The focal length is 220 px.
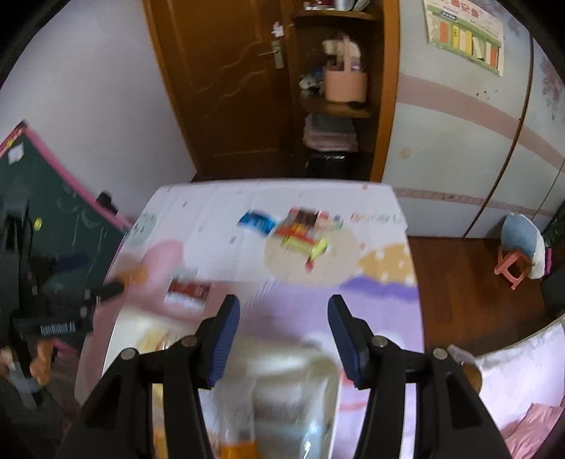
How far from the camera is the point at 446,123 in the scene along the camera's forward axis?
0.573 metres

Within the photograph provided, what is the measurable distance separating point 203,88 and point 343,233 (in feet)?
4.588

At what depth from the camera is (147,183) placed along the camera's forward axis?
1.102 meters

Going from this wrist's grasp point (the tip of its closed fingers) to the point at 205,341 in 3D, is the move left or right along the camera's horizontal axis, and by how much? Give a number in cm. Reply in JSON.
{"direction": "left", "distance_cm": 3.2}

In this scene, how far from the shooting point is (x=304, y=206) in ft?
1.488

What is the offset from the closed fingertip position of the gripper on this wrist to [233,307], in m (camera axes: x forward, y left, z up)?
(-0.025, 0.026, 0.004)

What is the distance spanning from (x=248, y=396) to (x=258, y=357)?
0.178ft

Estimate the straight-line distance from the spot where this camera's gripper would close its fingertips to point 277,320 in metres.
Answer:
0.201

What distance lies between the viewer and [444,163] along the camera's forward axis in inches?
28.57

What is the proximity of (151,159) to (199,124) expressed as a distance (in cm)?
47.3

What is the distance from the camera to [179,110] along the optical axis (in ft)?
4.031

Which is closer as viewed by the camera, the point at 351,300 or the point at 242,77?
the point at 351,300

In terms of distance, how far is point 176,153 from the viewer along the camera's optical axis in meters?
1.362

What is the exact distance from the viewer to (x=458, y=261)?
101.3cm

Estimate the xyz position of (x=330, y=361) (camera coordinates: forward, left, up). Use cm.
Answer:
(21.4, -5.3, -13.3)

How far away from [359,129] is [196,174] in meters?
1.353

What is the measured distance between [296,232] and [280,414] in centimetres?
28.7

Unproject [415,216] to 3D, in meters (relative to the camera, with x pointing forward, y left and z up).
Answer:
(1.016, -0.723, 0.148)

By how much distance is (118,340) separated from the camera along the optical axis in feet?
0.758

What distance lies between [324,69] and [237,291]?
962 mm

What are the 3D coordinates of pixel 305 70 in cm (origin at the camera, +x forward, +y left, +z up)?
(97.4, -13.6, 102.2)

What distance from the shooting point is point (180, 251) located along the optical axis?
1.362 feet

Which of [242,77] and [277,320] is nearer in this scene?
[277,320]

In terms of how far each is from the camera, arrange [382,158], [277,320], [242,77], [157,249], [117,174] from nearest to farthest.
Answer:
1. [277,320]
2. [157,249]
3. [382,158]
4. [117,174]
5. [242,77]

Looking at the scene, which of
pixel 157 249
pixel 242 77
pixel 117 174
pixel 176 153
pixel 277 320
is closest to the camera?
pixel 277 320

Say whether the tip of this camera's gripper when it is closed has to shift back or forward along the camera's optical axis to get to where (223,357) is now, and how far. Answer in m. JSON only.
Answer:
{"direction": "back", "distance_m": 0.050}

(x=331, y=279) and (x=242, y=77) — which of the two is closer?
(x=331, y=279)
